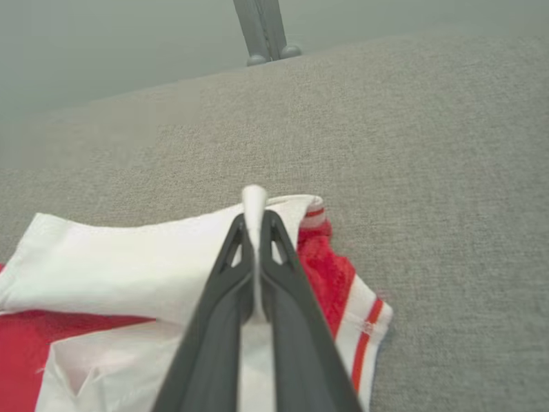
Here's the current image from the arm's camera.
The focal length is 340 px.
Operator: Which one's further back, pixel (486, 283) or pixel (102, 53)?
Robot: pixel (102, 53)
Operator: Assess if pixel (78, 113) is at a larger distance from the camera than pixel (243, 10).
Robot: no
Operator: Could you estimate how far pixel (514, 262) is from the camera? Measure in cm. Say it as you would aloud.
Robot: sixteen centimetres
